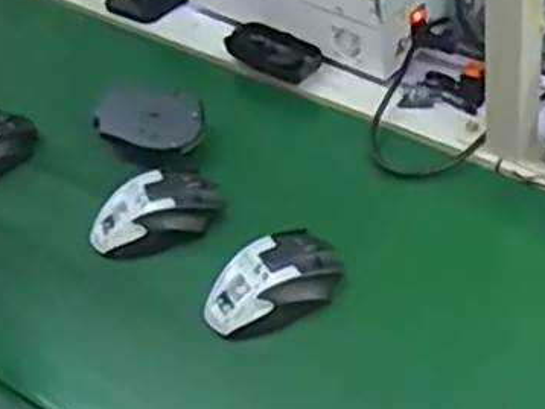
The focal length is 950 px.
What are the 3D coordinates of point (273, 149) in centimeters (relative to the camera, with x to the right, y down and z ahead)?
(0.1, -5.3, 93.3)

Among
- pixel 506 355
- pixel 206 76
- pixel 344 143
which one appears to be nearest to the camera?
pixel 506 355

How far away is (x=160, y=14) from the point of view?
1.15m

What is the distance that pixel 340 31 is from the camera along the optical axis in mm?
983

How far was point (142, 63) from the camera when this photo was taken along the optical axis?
3.645 feet

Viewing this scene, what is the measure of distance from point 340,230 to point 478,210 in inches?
5.16

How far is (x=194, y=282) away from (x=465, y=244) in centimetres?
26.2

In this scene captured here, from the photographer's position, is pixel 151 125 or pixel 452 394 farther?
pixel 151 125

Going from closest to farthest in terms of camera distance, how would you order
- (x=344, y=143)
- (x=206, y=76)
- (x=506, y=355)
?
1. (x=506, y=355)
2. (x=344, y=143)
3. (x=206, y=76)

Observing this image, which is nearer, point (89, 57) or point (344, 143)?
point (344, 143)

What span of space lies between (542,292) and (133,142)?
41.9 centimetres

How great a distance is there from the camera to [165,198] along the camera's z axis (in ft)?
2.91

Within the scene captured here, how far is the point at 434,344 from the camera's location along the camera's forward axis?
862mm

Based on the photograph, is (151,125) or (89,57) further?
(89,57)

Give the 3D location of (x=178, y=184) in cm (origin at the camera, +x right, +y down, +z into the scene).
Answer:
(-8.5, -1.9, 90.6)

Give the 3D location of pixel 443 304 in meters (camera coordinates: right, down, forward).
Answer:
(0.155, 0.091, 0.864)

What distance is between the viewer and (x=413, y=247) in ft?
2.90

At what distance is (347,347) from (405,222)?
126mm

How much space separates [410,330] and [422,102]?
9.44 inches

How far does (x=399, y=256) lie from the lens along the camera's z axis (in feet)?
2.91

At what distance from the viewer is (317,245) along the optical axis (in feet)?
2.73

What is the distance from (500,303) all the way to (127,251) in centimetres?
34.0

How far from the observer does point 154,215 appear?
0.88 m
